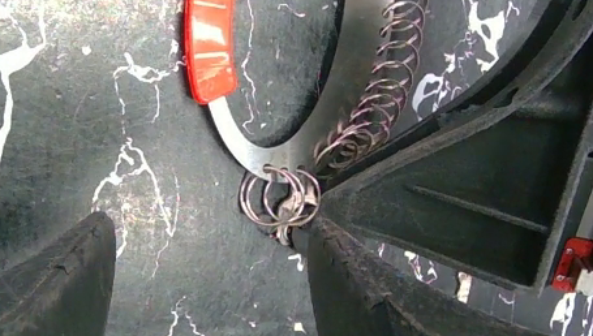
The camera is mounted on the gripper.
1. What depth does the camera see point column 166, row 159 at?
20.2 centimetres
2. What's the z-distance of point column 516, row 110 from the camera?
18.5 centimetres
3. What's the distance to point column 477, row 55 from the camera position?
29.2 centimetres
4. How far off is point column 540, row 35 from whoever took this picture?
21.5 centimetres
5. What's the camera depth reading for point column 297, row 91?
23.1 centimetres
6. Are the camera and point column 253, row 4 separated by more than 30 centimetres?
no
